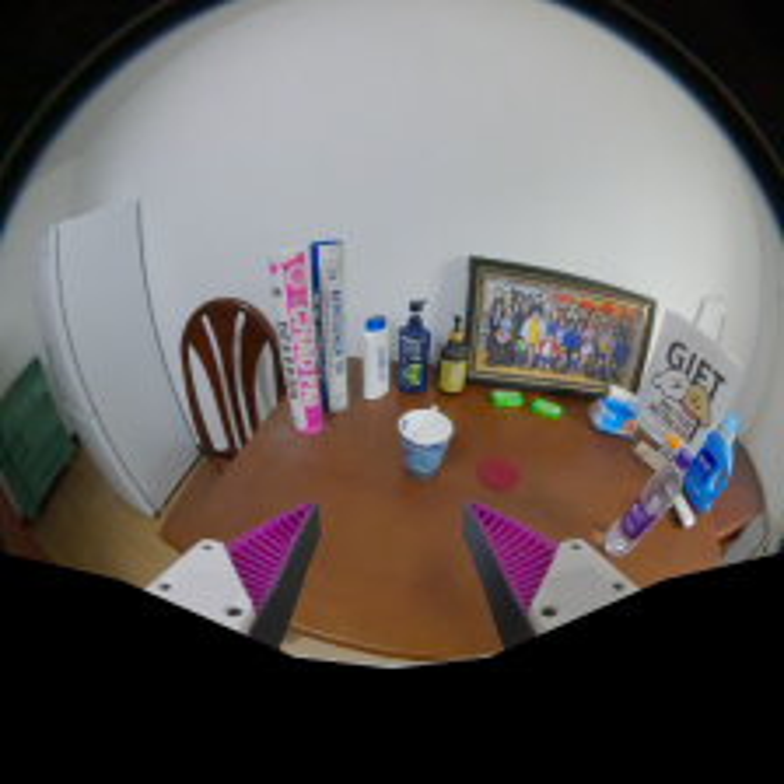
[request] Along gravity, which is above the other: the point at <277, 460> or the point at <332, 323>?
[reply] The point at <332, 323> is higher.
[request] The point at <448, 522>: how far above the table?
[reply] It's 0 millimeters up.
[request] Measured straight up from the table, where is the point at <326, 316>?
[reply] Its height is 239 millimeters.
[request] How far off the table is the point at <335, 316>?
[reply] It's 236 millimeters up.
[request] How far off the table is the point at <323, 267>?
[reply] Its height is 340 millimeters.
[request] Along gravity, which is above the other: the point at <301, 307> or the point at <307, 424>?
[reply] It's the point at <301, 307>.
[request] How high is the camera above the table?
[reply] It's 443 millimeters up.
